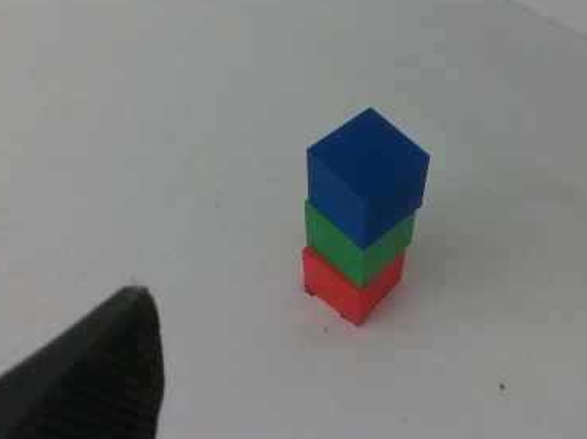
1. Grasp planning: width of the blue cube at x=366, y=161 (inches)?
approx. 2.6 in
